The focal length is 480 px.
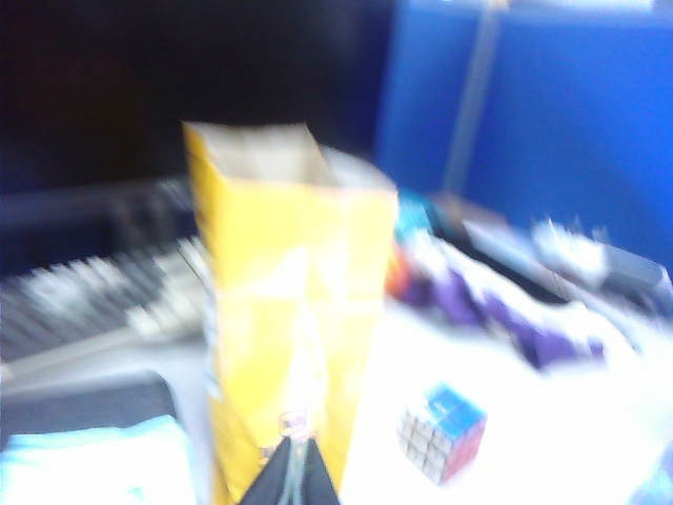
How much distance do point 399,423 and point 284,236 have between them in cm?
29.4

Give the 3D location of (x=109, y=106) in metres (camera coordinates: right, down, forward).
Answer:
(-0.219, -0.137, 0.446)

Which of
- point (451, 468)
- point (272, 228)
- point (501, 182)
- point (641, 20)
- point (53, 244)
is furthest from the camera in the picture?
point (501, 182)

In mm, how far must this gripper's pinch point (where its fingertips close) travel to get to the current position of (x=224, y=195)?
171

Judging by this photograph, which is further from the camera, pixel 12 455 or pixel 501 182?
pixel 501 182

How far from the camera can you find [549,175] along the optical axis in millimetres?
851

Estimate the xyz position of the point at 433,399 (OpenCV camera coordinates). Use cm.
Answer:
(7.9, 13.0, 42.7)

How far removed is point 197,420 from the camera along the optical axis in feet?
1.471

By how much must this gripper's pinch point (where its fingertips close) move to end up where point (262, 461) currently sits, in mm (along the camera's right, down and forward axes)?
(-45, 97, 217)

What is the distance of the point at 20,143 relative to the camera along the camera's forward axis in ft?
1.355

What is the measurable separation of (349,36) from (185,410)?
462 millimetres

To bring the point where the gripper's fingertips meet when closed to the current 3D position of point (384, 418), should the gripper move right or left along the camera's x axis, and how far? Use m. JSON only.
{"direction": "right", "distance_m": 0.048}

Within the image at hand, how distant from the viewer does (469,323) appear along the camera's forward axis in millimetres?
646

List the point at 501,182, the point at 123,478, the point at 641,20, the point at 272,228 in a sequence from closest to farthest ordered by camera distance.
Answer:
1. the point at 272,228
2. the point at 123,478
3. the point at 641,20
4. the point at 501,182

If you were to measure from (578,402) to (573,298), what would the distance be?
17.3 cm

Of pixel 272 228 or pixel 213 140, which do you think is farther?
pixel 213 140

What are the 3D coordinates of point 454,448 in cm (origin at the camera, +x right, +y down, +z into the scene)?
(9.1, 16.2, 39.8)

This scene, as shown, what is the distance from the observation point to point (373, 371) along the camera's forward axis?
53.7 centimetres

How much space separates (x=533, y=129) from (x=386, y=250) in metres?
0.708

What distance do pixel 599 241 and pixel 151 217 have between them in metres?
0.687

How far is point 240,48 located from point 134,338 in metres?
0.329

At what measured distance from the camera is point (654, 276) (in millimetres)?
689

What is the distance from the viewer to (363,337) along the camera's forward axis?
0.293 meters

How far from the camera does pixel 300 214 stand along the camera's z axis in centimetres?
25.2

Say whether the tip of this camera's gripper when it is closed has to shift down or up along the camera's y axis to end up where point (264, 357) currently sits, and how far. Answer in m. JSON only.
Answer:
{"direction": "down", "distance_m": 0.024}

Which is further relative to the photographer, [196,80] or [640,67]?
[640,67]

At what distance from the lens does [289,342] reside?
0.286 m
